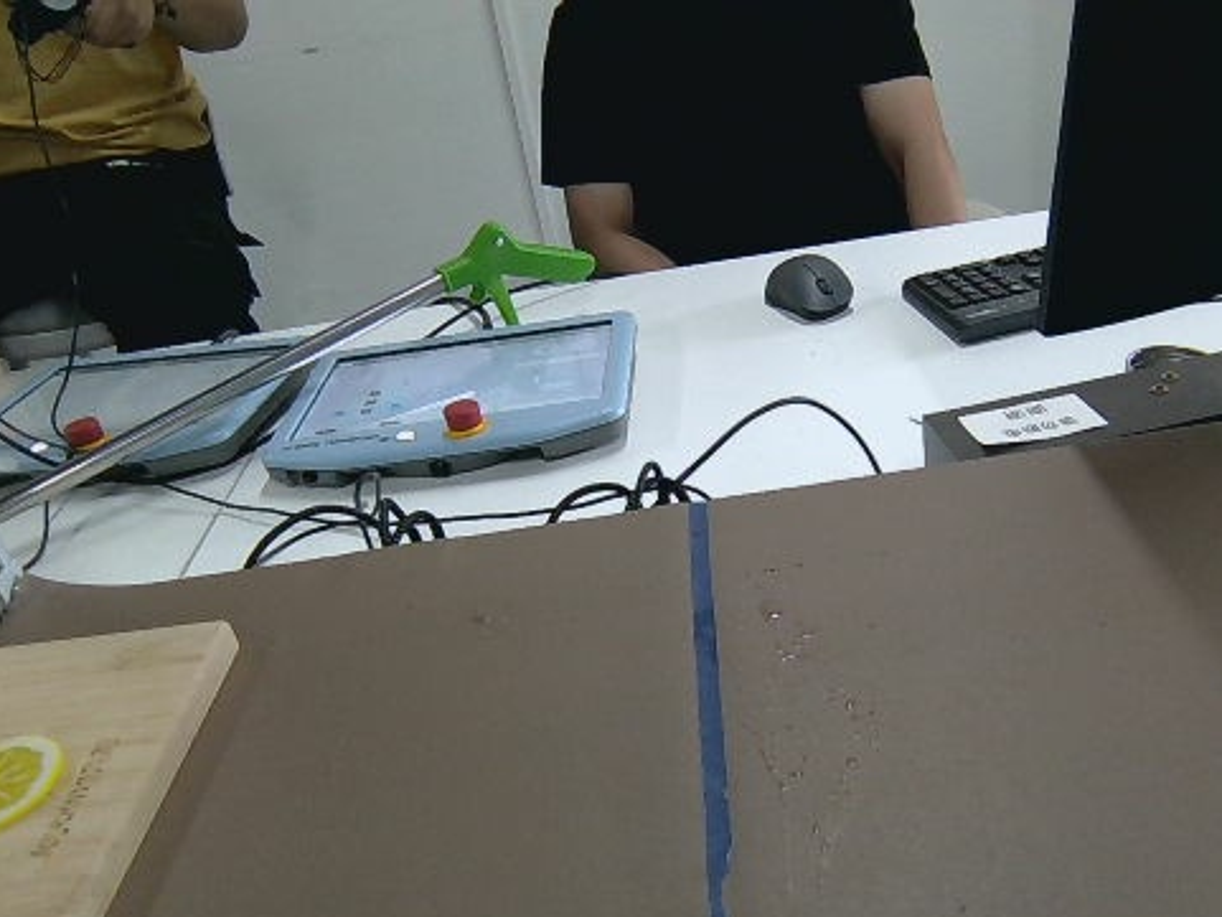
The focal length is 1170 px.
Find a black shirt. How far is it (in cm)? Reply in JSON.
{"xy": [707, 102], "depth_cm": 145.4}
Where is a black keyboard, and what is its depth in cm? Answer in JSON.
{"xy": [984, 298], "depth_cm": 104.1}
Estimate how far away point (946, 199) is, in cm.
143.0
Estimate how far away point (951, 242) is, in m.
1.214
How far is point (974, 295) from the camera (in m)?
1.049
